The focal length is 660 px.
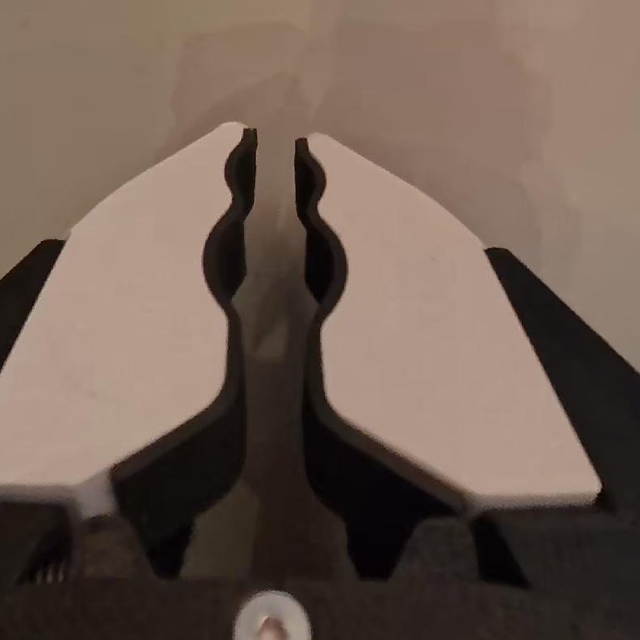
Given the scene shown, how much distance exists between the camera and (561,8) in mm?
160

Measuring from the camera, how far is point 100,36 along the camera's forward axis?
171mm

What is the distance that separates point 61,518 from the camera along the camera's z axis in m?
0.067

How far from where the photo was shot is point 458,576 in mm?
65

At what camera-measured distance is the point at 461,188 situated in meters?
0.157

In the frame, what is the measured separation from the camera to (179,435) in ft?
0.237

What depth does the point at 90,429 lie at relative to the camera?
72 mm
